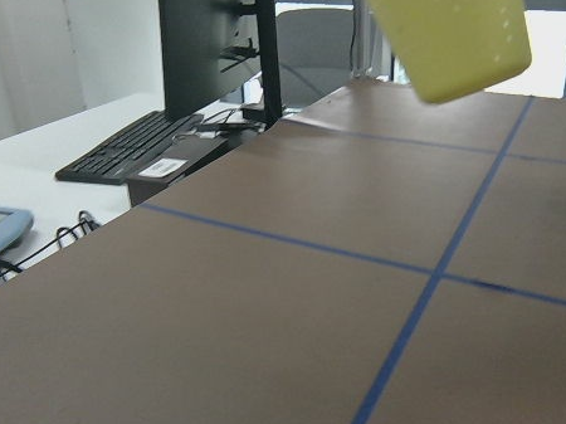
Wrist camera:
**Question:** Can you see whether pixel <216, 420> or pixel <433, 200> is farther from the camera?
**Answer:** pixel <433, 200>

**Question:** how far apart pixel <411, 410> and pixel <216, 420>
In meters, please. Round it. Digits only.
**Answer:** 0.15

**Question:** From this vantage point, how far off is pixel <24, 178>, in meters? Round it. Digits only.
**Answer:** 1.15

**Question:** If I drew a straight line from pixel <24, 178> to pixel <492, 401>, how long would it be, in meters? Round it. Digits only.
**Answer:** 0.99

**Question:** Camera-to-pixel <492, 401> range, in meters? Round it. Digits only.
**Answer:** 0.44

**Question:** Tell me the distance between pixel <364, 30> and pixel <433, 200>. In meters, please. Round it. Digits only.
**Answer:** 0.69

**Question:** In this picture, how far from the camera is pixel <418, 262>, in meters? Round it. Digits only.
**Answer:** 0.63

**Question:** Is pixel <364, 30> or is pixel <411, 410> the farther one from the camera?
**Answer:** pixel <364, 30>

